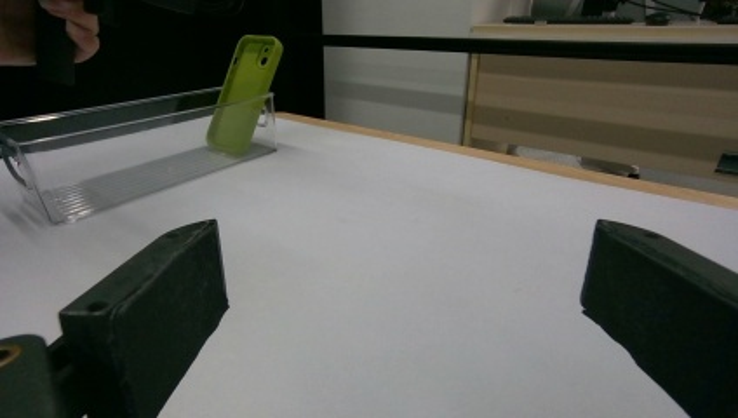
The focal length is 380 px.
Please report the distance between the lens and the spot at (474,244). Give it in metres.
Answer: Roughly 0.291 m.
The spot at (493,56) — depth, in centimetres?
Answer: Roughly 140.0 cm from the viewpoint.
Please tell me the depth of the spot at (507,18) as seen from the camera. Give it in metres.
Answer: It's about 1.510 m away.
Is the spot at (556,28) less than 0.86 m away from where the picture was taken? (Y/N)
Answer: N.
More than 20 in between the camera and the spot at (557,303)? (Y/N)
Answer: N.
